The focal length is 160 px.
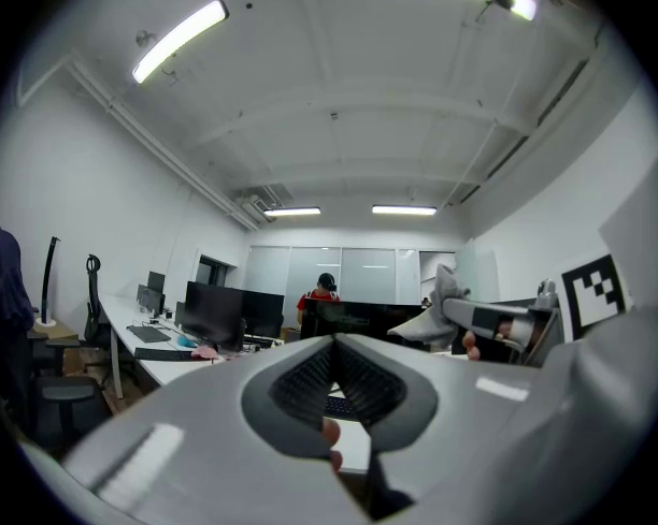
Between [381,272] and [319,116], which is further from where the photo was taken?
[381,272]

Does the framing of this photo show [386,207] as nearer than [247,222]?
Yes

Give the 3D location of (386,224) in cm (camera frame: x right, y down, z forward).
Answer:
(130.3, -84.9, 349.1)

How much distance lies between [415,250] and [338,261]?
1701mm

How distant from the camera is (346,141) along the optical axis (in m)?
2.24

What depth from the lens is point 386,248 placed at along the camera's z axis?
132.52 inches

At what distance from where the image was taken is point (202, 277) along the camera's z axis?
10.507 ft

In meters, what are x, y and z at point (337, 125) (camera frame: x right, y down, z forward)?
(0.116, -1.970, 1.884)

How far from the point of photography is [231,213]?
10.217 feet

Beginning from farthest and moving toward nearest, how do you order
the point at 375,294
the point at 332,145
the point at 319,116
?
the point at 375,294 → the point at 332,145 → the point at 319,116

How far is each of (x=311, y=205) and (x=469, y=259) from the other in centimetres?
370.7

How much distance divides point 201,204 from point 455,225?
18.326 ft

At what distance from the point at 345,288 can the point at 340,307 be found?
8.384ft

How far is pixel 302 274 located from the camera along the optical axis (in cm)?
353.8

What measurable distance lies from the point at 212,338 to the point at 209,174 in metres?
3.29

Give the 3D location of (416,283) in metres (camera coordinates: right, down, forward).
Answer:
(1.792, 0.450, 3.076)

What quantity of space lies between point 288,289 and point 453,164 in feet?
13.82

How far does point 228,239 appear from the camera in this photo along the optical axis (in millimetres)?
3504

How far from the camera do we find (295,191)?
12.213ft

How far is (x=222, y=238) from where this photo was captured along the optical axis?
329.9 centimetres

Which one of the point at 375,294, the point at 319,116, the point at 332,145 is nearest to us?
the point at 319,116

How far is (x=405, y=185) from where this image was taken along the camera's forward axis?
10.215ft
